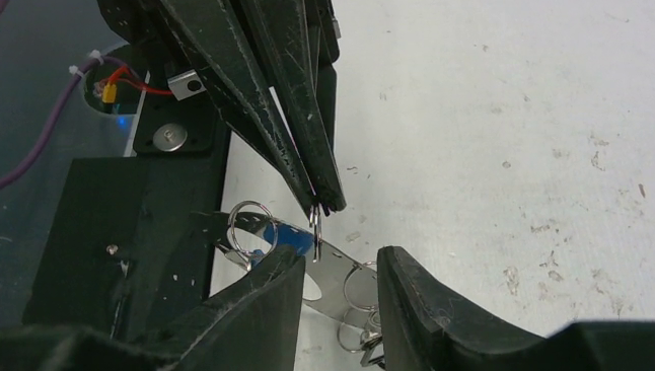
camera range to the point at column 566, row 19 (cm): 44.6
the point at column 191, row 100 distance from the point at column 467, row 225 (cm): 27.0
the point at column 136, row 27 or the point at column 95, row 64 in front: point at column 136, row 27
depth reading for the point at column 191, row 100 (cm): 41.4
the point at column 316, row 188 camera range (cm): 15.1
